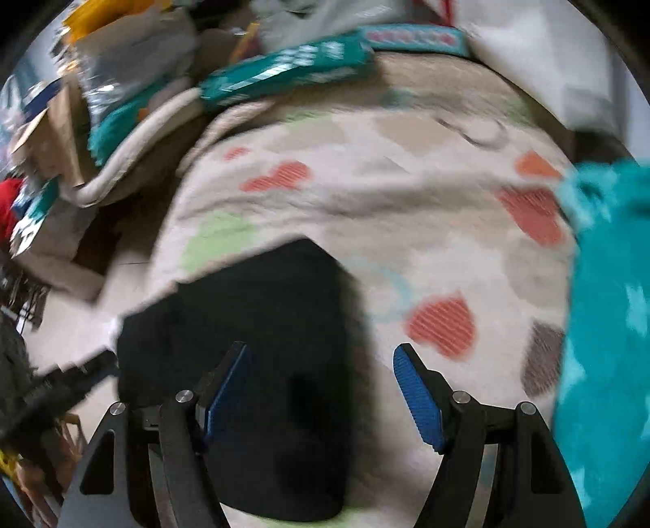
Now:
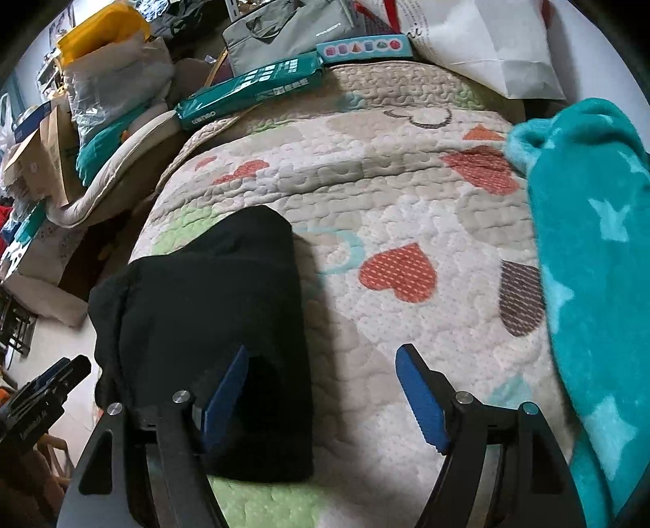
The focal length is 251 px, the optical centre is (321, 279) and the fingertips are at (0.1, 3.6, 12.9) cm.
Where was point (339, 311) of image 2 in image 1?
[381, 359]
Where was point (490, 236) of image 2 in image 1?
[529, 293]
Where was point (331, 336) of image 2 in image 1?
[372, 382]
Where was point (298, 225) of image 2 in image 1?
[343, 256]
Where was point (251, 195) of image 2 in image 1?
[291, 209]
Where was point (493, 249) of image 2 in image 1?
[529, 308]
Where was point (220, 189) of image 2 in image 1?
[254, 197]
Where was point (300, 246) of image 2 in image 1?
[345, 282]
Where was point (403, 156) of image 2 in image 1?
[457, 187]
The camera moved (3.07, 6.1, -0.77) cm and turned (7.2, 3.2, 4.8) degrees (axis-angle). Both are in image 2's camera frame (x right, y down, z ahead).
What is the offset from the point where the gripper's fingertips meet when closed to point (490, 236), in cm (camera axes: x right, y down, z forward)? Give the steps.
In image 1: (529, 293)
Lens distortion: too large to triangulate
Depth ≈ 19.8 cm
Right of the camera ≈ 16.2 cm
Down from the camera ≈ -4.1 cm
From the fingertips = (right, down, depth) - fingertips = (16.2, -4.1, 19.8) - (0.1, 3.6, 12.9) = (16.1, -7.7, 6.9) cm
Between the fingers? no
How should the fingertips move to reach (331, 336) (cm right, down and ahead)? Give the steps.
In image 1: (372, 382)
Lens distortion: too large to triangulate
Depth ≈ 18.3 cm
Right of the camera = (x - centre x) · depth / focal length = (331 - 321) · 18.3 / 251 = 0.7 cm
Down from the camera = (y - centre y) · depth / focal length = (336 - 279) · 18.3 / 251 = 4.2 cm
From the fingertips = (right, down, depth) - fingertips = (0.7, 4.2, 18.3) - (0.1, 3.6, 12.9) = (0.6, 0.6, 5.4) cm
Between the fingers? no
